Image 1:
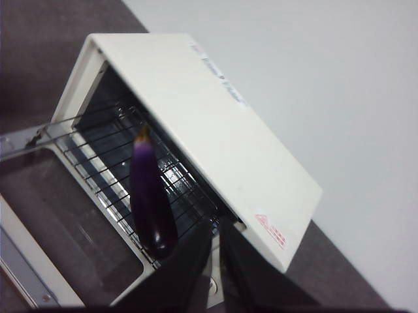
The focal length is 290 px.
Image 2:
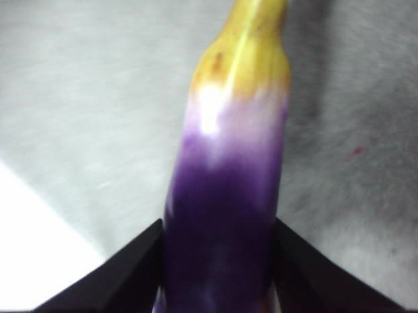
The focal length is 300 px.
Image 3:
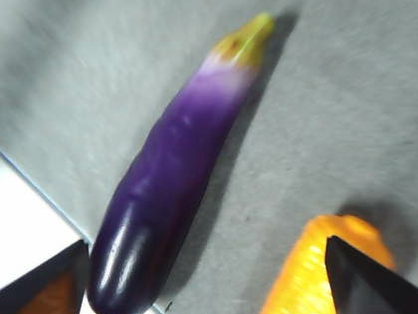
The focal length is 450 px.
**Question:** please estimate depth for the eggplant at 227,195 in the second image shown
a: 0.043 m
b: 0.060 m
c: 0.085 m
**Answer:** c: 0.085 m

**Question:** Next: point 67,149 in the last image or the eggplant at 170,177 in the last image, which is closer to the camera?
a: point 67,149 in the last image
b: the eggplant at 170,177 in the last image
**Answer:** b: the eggplant at 170,177 in the last image

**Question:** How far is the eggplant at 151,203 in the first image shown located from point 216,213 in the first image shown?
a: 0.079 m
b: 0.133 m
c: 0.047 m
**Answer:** b: 0.133 m

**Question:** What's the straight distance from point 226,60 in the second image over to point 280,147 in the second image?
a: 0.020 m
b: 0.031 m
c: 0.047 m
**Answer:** b: 0.031 m

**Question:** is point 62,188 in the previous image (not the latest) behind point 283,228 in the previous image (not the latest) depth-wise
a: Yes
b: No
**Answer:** a: Yes

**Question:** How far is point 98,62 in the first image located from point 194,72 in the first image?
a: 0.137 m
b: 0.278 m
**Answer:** a: 0.137 m

